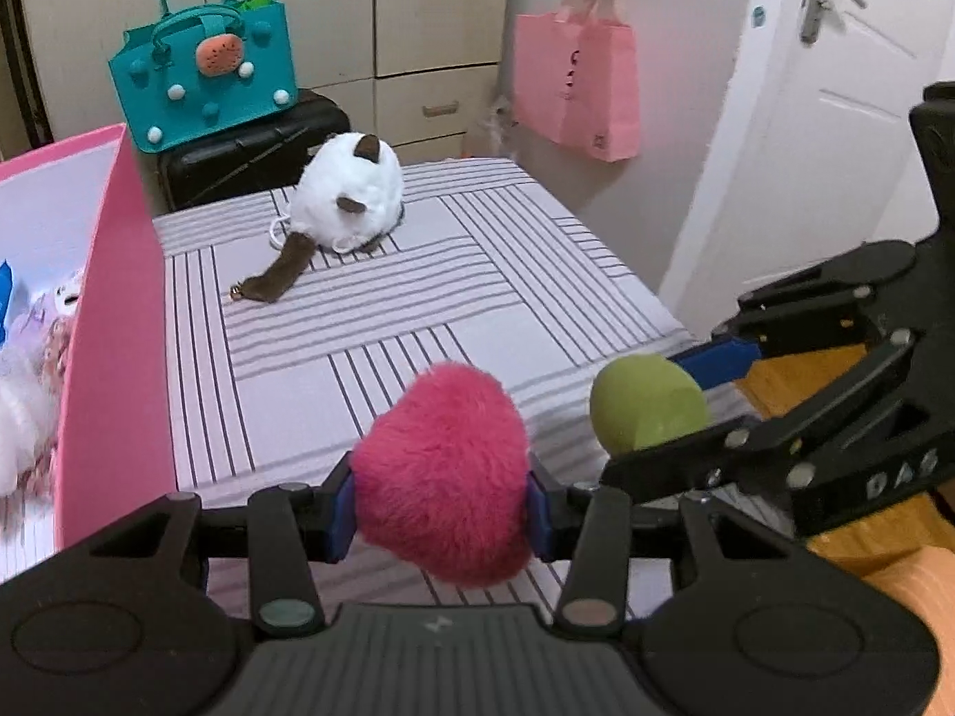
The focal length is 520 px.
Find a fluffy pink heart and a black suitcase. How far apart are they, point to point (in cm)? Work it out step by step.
Fluffy pink heart: at (444, 470), depth ≈ 13.0 cm
Black suitcase: at (251, 153), depth ≈ 80.2 cm
Gap across the image ≈ 47.8 cm
Depth gap = 80.2 − 13.0 = 67.2 cm
Straight-line distance = √(gap across the image² + depth gap²) = √(47.8² + 67.2²) = 82.5 cm
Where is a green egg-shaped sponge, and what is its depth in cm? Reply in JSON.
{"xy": [648, 405], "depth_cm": 15.8}
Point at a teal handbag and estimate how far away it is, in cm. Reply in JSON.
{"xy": [203, 77], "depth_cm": 69.5}
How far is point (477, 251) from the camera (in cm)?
35.8
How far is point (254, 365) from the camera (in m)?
0.28
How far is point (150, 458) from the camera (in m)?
0.19
